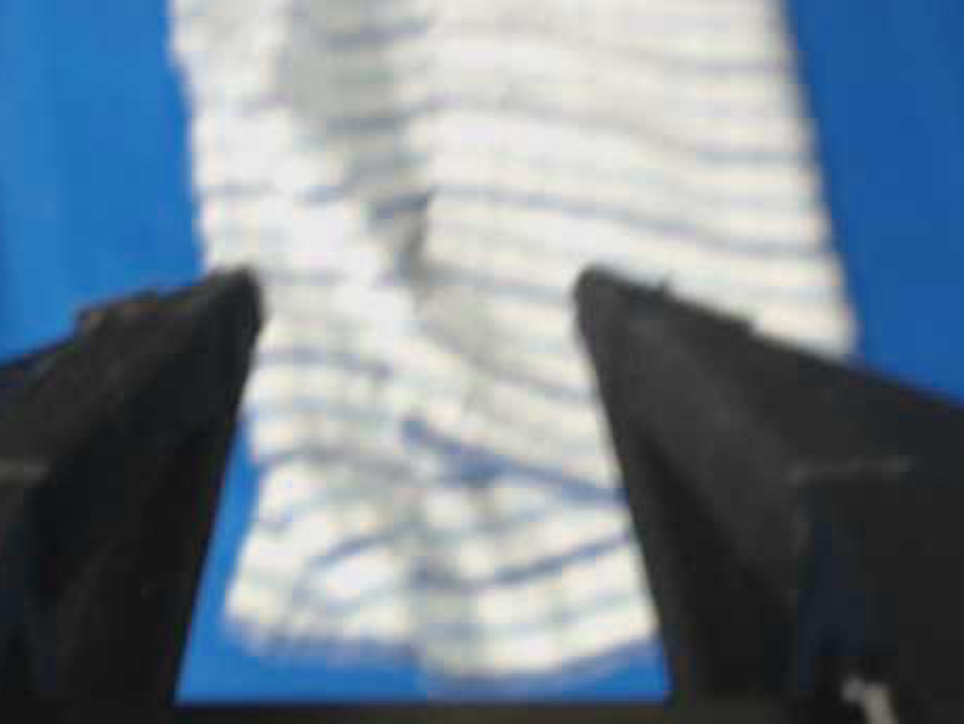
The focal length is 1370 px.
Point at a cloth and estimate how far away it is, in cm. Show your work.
Pixel: (485, 55)
Opposite edges: (201, 225), (813, 165)
Span in pixels = √((813 − 201)² + (225 − 165)²) = 615 px
Real span ≈ 18.2 cm
Distance = focal length × real span / span in pixels = 1370 × 18.2 / 615 = 40.5 cm
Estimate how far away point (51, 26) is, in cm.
41.7
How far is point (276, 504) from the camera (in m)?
0.378
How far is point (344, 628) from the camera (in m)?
0.370
